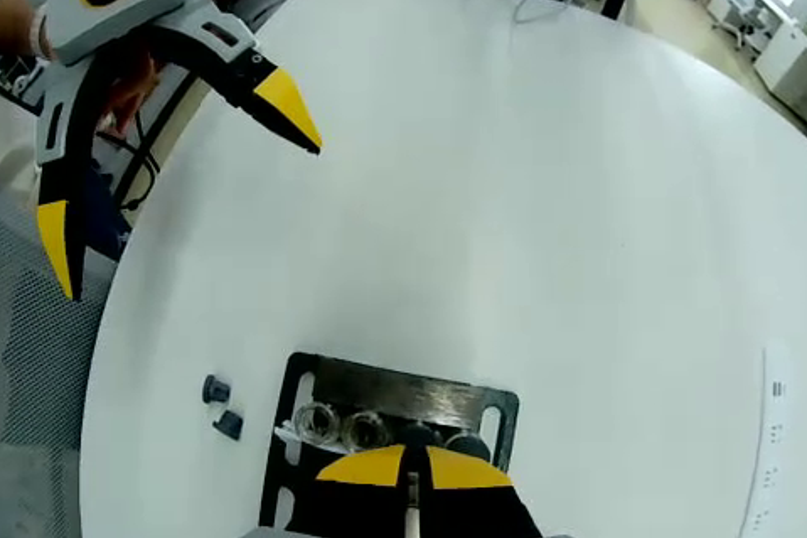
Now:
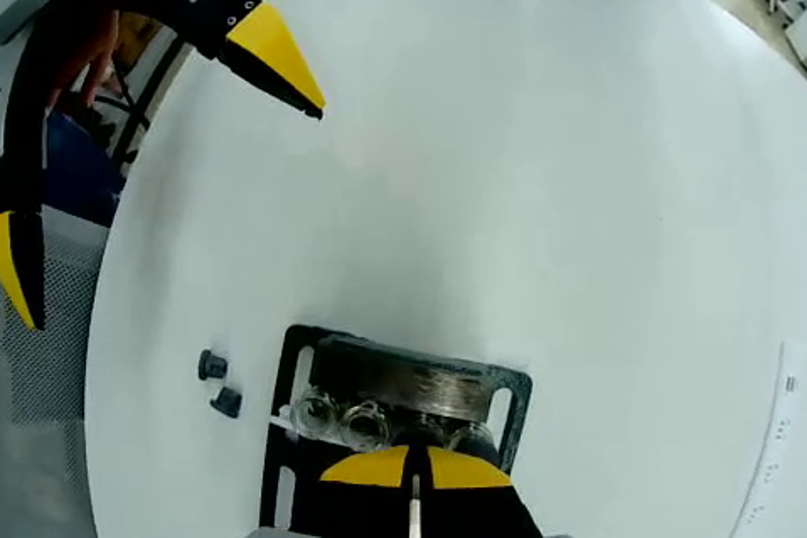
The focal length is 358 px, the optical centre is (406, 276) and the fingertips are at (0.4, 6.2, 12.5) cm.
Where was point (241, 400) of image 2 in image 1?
[243, 423]
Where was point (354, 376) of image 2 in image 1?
[355, 385]
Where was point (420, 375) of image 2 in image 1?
[415, 386]
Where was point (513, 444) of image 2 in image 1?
[504, 460]
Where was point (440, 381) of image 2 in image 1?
[434, 392]
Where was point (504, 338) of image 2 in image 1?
[488, 356]
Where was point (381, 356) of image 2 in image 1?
[378, 370]
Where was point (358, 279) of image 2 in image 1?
[350, 304]
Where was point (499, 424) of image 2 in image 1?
[491, 439]
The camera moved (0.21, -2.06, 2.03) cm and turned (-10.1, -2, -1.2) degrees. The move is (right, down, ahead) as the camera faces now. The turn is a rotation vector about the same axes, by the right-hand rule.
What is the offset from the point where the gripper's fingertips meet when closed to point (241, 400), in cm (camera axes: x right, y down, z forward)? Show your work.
Same point in image 1: (243, 423)
Lens distortion: too large to triangulate
Estimated depth: about 18.7 cm
Right of the camera: about -9.8 cm
Down from the camera: about 7.3 cm
Offset = (right, down, depth) - fingertips = (-9.8, 7.3, 18.7) - (0.4, 6.2, 12.5) = (-10.2, 1.1, 6.2) cm
Would closing now pinch that exact spot? no
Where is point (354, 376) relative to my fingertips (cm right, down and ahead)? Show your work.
Same point in image 1: (355, 385)
Lens distortion: small
Without the rotation = (355, 385) rotated by (10.1, 2, 1.2) degrees = (368, 318)
Parallax in y = 318 - 376 = -58 px
Pixels from centre = 318 - 276 = 42 px
Depth = (focal length * move down - pixels from centre * move ahead) / parallax = (358 * (-2.06) - 42 * 2.03) / (-58) = (-737.48 - 85.26) / (-58) = -822.74 / (-58) = 14.2 cm
Right of the camera = (x - centre x) * depth / focal length = (354 - 406) * 14.2 / 358 = -2.1 cm
Down from the camera = (y - centre y) * depth / focal length = (376 - 276) * 14.2 / 358 = 4.0 cm
Offset = (right, down, depth) - fingertips = (-2.1, 4.0, 14.2) - (0.4, 6.2, 12.5) = (-2.5, -2.2, 1.7) cm
Would closing now pinch that exact spot? no
